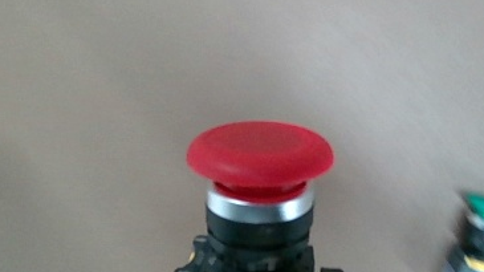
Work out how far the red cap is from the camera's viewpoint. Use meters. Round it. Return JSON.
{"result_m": 0.13}
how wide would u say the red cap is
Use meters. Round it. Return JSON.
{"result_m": 0.04}
